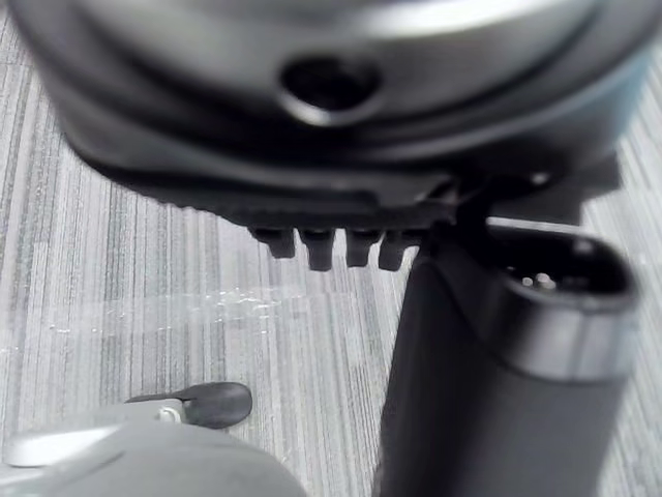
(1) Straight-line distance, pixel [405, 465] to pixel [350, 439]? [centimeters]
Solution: 56.3 centimeters.
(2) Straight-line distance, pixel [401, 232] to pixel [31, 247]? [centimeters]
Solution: 67.3 centimeters.
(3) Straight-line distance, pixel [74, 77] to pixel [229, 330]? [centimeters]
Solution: 54.7 centimeters.
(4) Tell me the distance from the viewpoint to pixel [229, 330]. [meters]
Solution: 0.542 meters.
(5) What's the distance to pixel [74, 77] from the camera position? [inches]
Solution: 1.5 inches.
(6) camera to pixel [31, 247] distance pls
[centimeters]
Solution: 49.7 centimeters.
